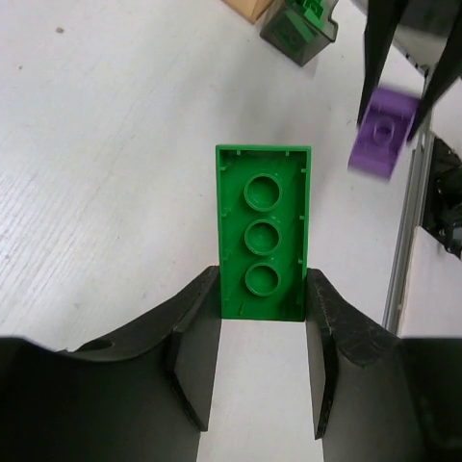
Split the photo with one vertical cut so the green block seen at (262, 180) and the purple lego seen at (391, 111) land in different parts: is the purple lego seen at (391, 111) in the right or left part?
Right.
Suppose the robot is aiming for the purple lego seen at (391, 111) but is positioned above the green block seen at (262, 180) by mistake. To fix this, should it move left or right?
Right.
Suppose the purple lego seen at (391, 111) and the green block seen at (262, 180) traded spots. Would the purple lego seen at (391, 111) then be farther from the camera than the green block seen at (262, 180)?
No.
